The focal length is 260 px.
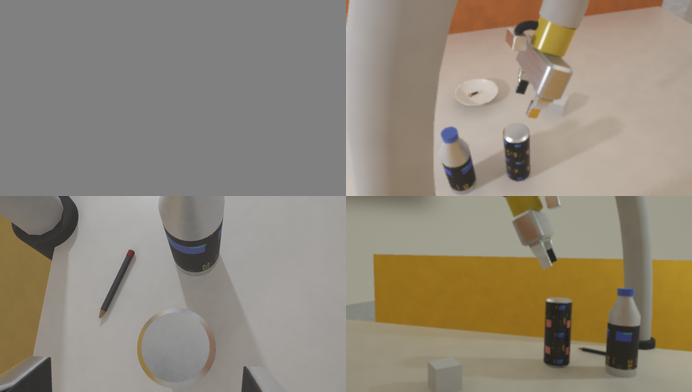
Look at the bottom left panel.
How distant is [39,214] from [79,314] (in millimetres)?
130

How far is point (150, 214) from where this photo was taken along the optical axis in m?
0.351

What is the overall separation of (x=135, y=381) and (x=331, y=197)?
1.090ft

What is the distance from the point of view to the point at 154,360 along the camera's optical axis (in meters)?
0.166

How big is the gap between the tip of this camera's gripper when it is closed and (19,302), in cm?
75.5

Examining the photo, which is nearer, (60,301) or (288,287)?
(288,287)

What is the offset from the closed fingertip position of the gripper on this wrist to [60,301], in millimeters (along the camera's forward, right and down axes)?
(235, -137, -24)

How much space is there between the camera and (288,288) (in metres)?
0.301

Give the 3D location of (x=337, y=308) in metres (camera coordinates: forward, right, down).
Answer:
(0.288, 0.185, 0.016)

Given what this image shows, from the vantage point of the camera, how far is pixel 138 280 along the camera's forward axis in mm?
328

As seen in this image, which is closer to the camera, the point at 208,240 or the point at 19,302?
the point at 208,240

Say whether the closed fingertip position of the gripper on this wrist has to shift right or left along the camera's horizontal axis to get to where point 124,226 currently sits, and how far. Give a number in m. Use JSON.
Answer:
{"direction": "left", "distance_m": 0.057}

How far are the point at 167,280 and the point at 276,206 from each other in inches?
6.70

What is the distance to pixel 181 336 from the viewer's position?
168 millimetres

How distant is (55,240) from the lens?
345 mm

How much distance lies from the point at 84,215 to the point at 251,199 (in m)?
0.233

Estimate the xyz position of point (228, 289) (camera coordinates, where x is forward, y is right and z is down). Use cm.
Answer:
(31.0, 6.8, -0.6)

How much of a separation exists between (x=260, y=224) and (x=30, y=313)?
716mm

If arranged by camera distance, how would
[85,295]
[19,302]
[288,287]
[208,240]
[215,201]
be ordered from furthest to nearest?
[19,302] > [85,295] > [288,287] > [208,240] > [215,201]

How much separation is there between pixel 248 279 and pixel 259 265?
0.024 meters

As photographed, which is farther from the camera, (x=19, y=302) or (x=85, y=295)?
(x=19, y=302)

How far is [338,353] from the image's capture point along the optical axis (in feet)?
0.905

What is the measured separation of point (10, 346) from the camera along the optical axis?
2.289ft

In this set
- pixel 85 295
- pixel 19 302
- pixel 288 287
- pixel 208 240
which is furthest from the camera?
pixel 19 302

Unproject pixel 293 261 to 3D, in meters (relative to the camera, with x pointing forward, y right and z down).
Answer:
(0.309, 0.146, -0.040)

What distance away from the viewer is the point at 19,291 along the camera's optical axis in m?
0.725
